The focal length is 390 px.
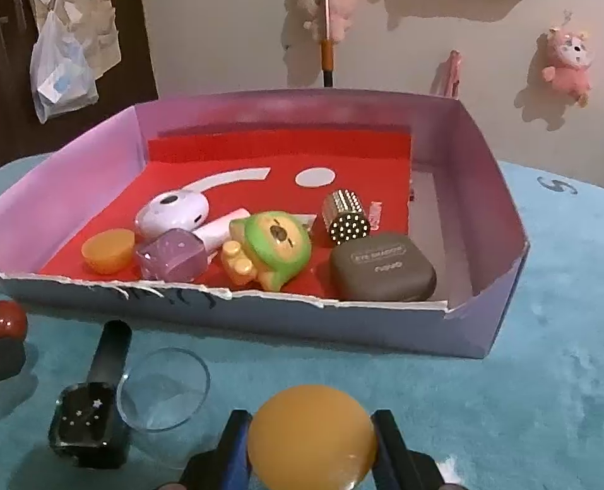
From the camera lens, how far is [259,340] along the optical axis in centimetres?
18.1

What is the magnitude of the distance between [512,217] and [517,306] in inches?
2.80

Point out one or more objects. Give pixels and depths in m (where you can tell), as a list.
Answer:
- clear glass cup (164, 389)
- teal rug-like tabletop (593, 422): 0.126 m
- black star-patterned bottle (91, 422): 0.127 m
- orange half-sphere cap (312, 444): 0.096 m

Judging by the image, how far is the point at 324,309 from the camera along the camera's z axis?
0.151 m

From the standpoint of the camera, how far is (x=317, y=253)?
23.3cm

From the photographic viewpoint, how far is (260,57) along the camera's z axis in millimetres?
1221

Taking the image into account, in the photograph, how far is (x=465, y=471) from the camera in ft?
0.393

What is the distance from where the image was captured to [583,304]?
0.188 m

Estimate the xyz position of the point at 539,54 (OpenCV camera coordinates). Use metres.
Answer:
(0.723, -0.648, 0.950)

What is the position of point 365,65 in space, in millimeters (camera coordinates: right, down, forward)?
(196, -591, 1154)

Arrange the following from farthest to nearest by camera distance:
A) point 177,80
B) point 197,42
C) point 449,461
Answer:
point 177,80, point 197,42, point 449,461

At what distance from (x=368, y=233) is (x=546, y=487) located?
16.5cm

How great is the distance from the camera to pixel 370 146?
0.323m

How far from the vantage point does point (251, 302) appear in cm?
15.6

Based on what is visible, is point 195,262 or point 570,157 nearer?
point 195,262

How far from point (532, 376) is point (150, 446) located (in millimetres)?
177

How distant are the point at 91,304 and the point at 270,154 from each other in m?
0.210

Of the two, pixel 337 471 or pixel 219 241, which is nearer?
pixel 337 471
